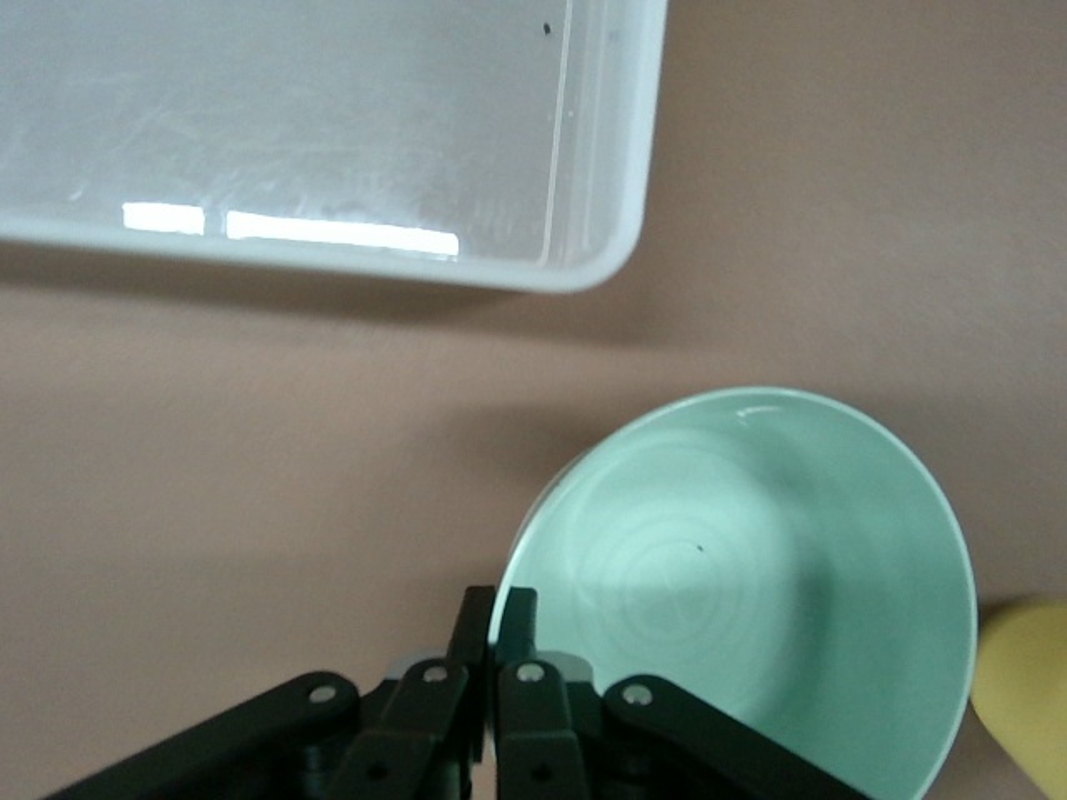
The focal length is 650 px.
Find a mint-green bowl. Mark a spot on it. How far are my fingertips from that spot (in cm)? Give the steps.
Where the fingertips would meet: at (498, 651), depth: about 16.4 cm
Mint-green bowl: at (754, 549), depth: about 18.7 cm
Forward = object depth - fingertip depth = 18.7 - 16.4 = 2.3 cm
Right of the fingertips: about 7.3 cm
Down from the fingertips: about -2.1 cm
Straight-line distance = sqrt(forward^2 + right^2 + down^2) = sqrt(2.3^2 + 7.3^2 + (-2.1)^2) = 7.9 cm
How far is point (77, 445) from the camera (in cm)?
22.3
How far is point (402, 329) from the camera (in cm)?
22.1
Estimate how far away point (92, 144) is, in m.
0.215
